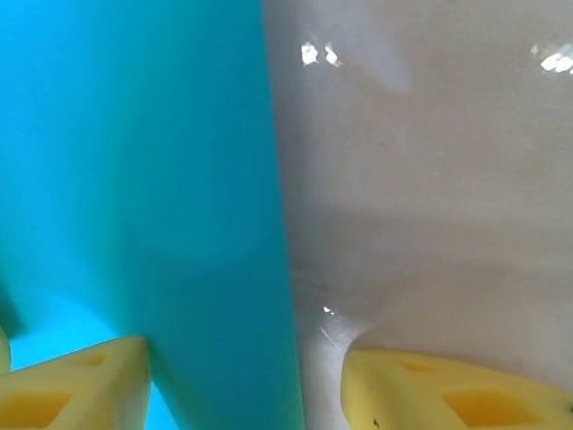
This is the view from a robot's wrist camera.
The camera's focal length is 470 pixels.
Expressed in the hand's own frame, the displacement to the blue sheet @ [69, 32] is 3.0 centimeters to the left, 6.1 centimeters up and 0.9 centimeters forward.
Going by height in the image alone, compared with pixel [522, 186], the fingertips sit lower.
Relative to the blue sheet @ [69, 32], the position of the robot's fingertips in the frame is lower.
